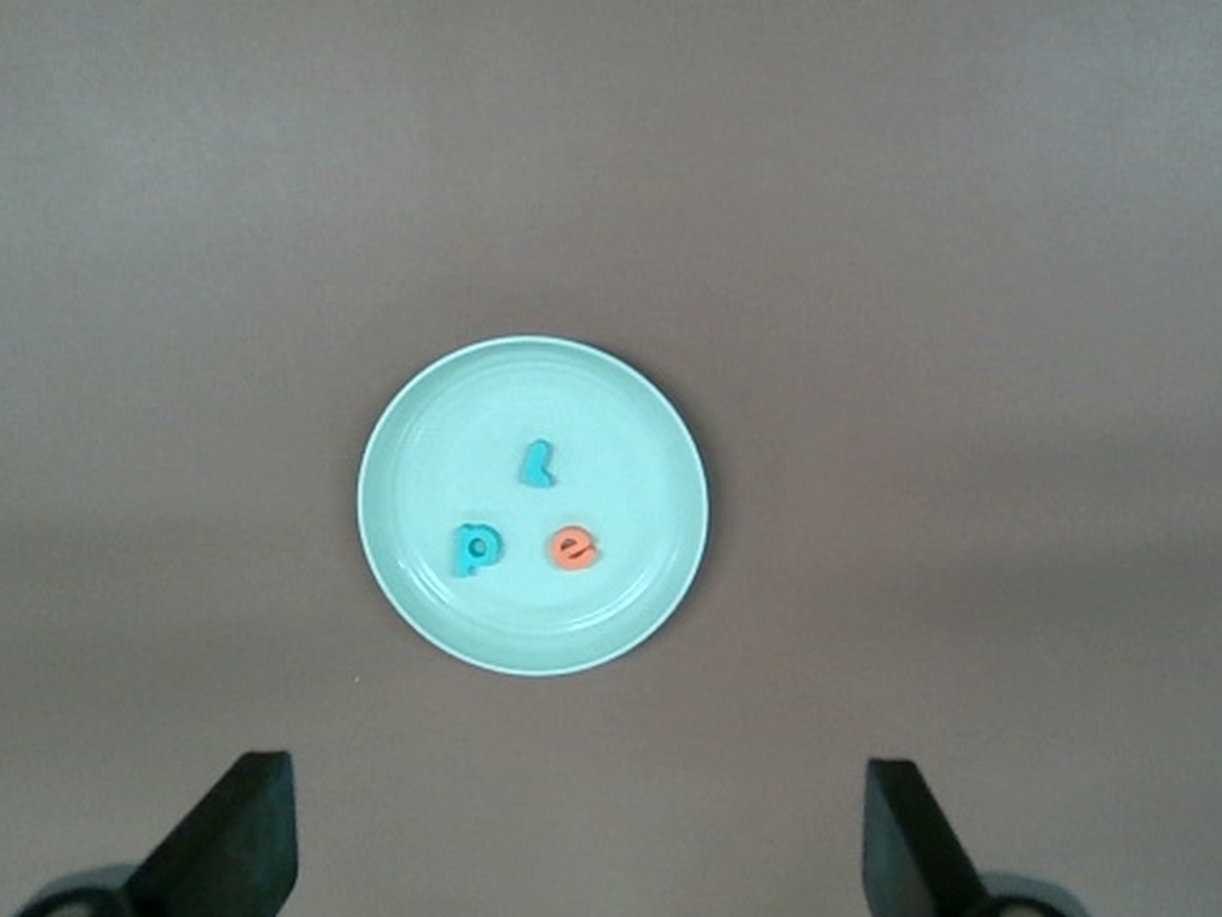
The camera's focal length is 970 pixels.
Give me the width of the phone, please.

I can't find the phone in this picture.

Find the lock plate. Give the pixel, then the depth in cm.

The camera can't see the lock plate from here.

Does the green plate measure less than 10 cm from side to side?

Nope.

